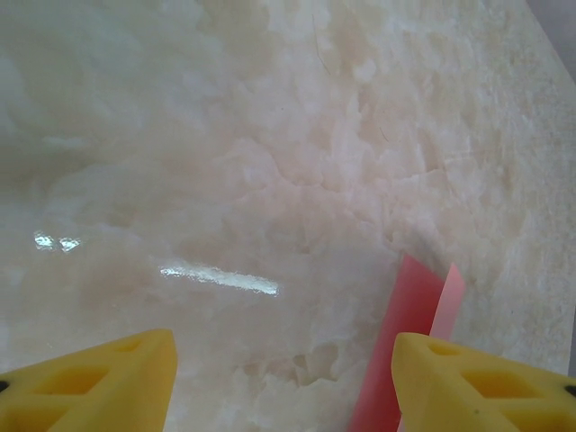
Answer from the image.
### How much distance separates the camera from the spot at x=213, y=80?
~18.2 centimeters

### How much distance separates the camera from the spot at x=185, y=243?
~17.7 centimeters

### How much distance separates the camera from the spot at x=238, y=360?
~19.8 centimeters

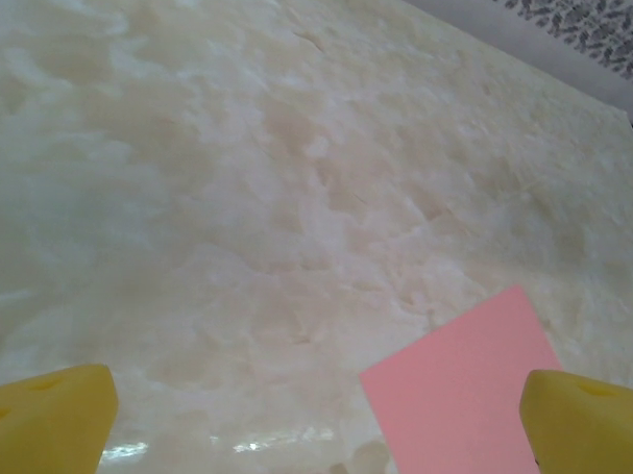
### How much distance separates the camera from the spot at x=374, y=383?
~24.5 centimeters

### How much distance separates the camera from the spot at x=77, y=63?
~22.7 centimeters

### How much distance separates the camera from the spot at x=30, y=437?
~6.8 centimeters

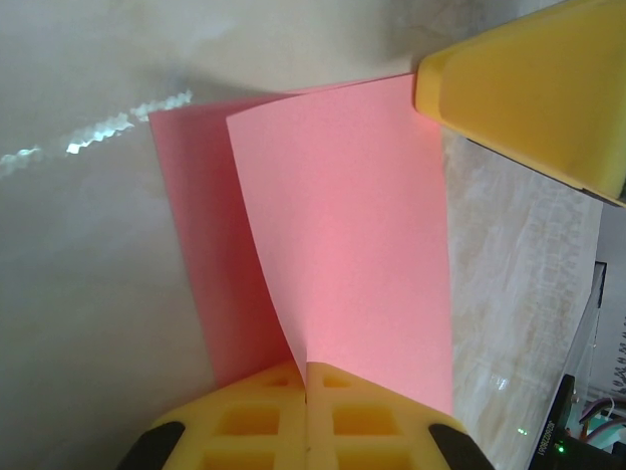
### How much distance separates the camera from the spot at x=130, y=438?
~6.6 centimeters

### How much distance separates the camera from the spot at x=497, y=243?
~19.7 centimeters

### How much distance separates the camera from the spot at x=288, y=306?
~9.0 centimeters

